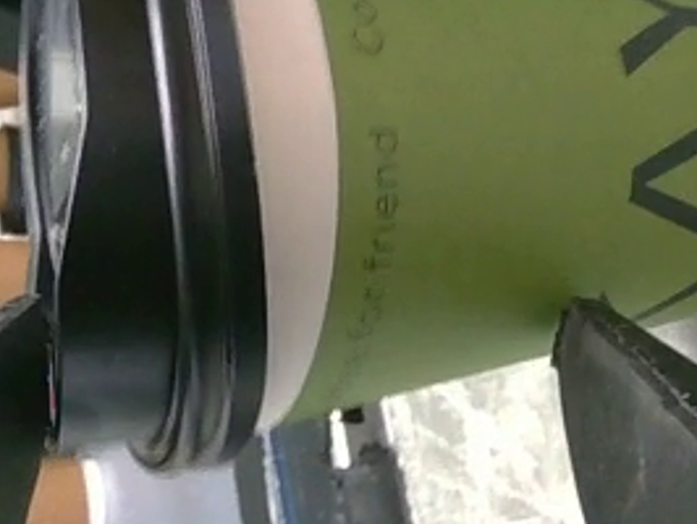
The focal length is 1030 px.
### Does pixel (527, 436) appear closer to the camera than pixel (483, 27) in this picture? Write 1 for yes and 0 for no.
0

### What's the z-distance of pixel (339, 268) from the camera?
About 12.4 cm

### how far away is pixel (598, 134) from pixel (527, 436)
About 13.4 cm

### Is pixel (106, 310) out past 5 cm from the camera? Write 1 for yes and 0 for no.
1

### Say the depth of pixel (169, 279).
About 11.8 cm

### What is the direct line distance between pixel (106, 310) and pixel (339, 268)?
About 2.8 cm

